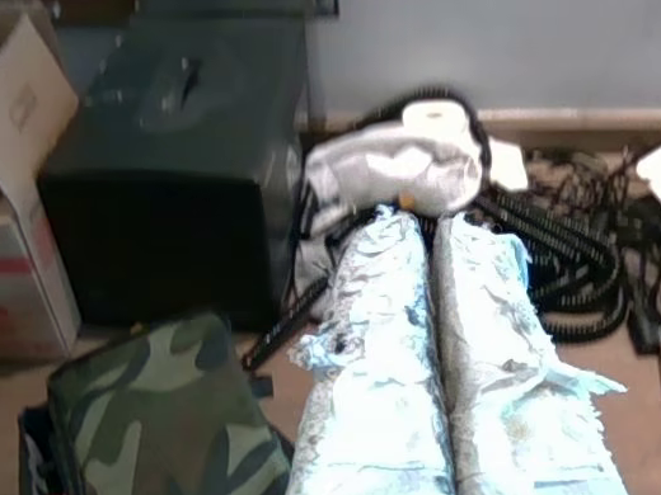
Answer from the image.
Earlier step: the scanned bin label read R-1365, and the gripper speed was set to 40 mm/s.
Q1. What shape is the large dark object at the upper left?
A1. Boxy, with flat sides

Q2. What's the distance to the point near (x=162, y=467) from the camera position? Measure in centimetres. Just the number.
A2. 70.7

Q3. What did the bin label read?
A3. The bin label read R-1365.

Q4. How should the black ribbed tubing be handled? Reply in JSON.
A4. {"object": "black ribbed tubing", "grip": "gentle pinch around one section", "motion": "lift slowly", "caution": "avoid kinking it or snagging nearby items"}

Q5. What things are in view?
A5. There is a dark box-like case, a camouflage-patterned item, black ribbed tubing, tangled cables, a cardboard box, some pale fabric-like material and two gripper fingers in ragged wrapping.

